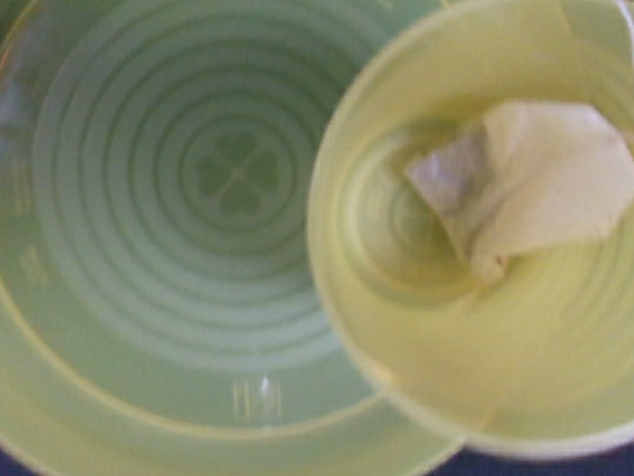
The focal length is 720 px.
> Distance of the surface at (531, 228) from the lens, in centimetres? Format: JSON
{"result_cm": 16.8}
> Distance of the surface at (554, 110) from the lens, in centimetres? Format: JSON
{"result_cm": 15.2}
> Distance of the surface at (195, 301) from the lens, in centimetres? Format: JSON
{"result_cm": 20.2}
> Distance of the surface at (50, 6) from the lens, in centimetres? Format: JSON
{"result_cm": 19.9}
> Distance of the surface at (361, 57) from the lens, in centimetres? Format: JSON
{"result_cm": 19.9}
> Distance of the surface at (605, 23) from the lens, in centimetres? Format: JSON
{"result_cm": 12.3}
